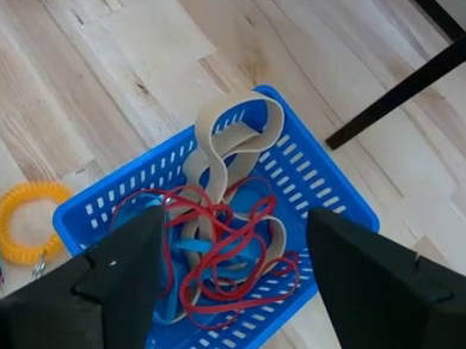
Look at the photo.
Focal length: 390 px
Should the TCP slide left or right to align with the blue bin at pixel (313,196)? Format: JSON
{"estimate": "right"}
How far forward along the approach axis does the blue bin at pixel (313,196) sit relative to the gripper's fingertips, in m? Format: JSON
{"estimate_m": 0.133}
